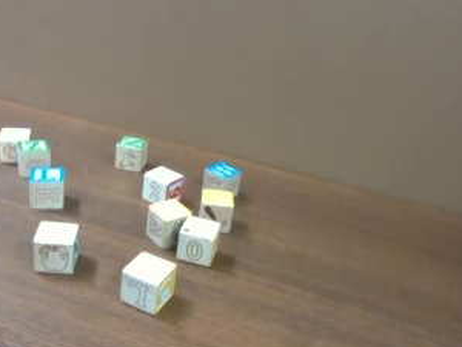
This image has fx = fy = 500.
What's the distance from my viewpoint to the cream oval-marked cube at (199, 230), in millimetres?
423 millimetres from the camera.
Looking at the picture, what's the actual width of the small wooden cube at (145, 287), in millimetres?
About 40 millimetres across.
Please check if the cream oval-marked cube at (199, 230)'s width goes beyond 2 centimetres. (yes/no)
Yes.
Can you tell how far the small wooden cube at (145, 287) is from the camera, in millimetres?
Roughly 358 millimetres.
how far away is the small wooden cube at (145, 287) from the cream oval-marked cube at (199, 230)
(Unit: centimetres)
Close to 8.1 centimetres.
